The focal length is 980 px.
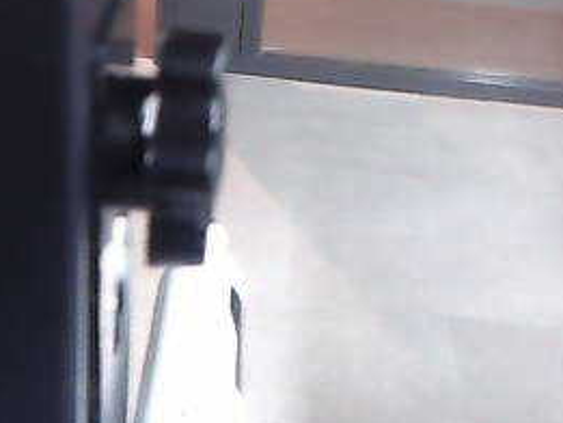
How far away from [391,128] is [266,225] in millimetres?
645

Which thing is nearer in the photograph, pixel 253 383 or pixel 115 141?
pixel 115 141

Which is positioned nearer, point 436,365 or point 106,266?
point 106,266

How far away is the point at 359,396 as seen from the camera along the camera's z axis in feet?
4.94

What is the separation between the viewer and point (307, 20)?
8.207 ft

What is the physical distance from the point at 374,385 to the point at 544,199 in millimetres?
859

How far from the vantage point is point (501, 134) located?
253.5 cm

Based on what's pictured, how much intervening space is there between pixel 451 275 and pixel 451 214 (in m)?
0.26

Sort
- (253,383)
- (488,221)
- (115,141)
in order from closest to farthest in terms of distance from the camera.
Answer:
1. (115,141)
2. (253,383)
3. (488,221)

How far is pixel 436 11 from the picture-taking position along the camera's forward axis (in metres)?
2.50

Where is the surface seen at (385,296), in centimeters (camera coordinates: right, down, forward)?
(18.7, 15.4, 177.4)

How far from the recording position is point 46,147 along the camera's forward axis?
0.281ft

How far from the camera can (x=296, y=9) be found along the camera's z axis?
248.9 cm

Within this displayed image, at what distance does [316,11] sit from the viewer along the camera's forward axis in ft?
8.18

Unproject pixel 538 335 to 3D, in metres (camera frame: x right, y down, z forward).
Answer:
(0.445, 0.216, 1.715)

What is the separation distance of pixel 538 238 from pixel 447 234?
0.19 m

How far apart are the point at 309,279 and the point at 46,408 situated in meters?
1.71

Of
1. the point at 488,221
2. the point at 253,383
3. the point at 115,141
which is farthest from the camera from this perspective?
the point at 488,221

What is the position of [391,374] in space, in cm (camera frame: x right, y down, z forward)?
(17.6, 26.1, 156.6)

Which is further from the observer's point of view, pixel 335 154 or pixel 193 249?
pixel 335 154

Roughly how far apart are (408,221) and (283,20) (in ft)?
2.37

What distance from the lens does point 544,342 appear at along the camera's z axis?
5.562 feet

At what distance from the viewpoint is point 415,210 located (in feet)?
6.90
